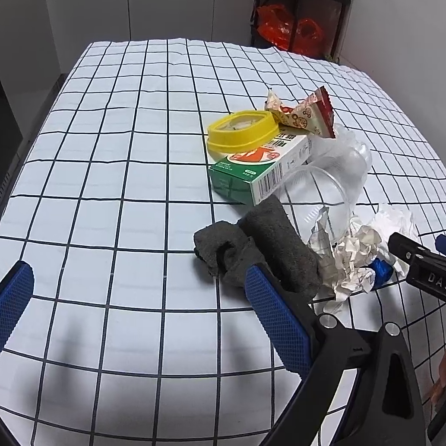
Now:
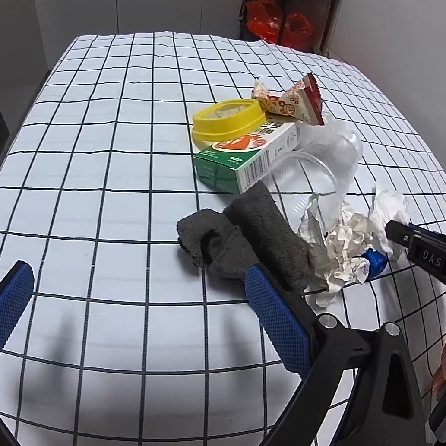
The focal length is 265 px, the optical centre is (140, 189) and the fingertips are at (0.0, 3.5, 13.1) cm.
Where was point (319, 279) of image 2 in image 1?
[327, 288]
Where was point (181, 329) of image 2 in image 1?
[195, 335]
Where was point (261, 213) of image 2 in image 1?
[274, 225]
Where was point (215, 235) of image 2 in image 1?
[230, 247]
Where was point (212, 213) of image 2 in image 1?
[227, 225]
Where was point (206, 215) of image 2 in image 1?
[222, 227]
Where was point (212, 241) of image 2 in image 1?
[227, 253]
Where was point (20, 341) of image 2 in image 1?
[40, 346]
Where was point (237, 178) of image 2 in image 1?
[251, 190]
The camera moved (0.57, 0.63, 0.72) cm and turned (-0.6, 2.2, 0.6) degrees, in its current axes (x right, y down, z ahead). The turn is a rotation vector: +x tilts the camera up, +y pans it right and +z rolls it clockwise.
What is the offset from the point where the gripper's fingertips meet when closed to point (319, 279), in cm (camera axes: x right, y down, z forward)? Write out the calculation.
Match in image 1: (327, 288)
Lens distortion: too large to triangulate
Depth ≈ 16.3 cm
Right of the camera ≈ 13.9 cm
Down from the camera ≈ 6.9 cm
From the fingertips = (right, down, depth) - fingertips = (13.9, 6.9, 16.3) - (0.0, 3.5, 13.1) = (13.9, 3.4, 3.2) cm
Would closing now pinch that exact spot? no
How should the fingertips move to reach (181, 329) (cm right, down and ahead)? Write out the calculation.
Match in image 1: (195, 335)
Lens distortion: too large to triangulate
Depth ≈ 15.1 cm
Right of the camera ≈ 2.6 cm
Down from the camera ≈ 8.9 cm
From the fingertips = (right, down, depth) - fingertips = (2.6, 8.9, 15.1) - (0.0, 3.5, 13.1) = (2.6, 5.4, 2.0) cm
Would closing now pinch that exact spot? no
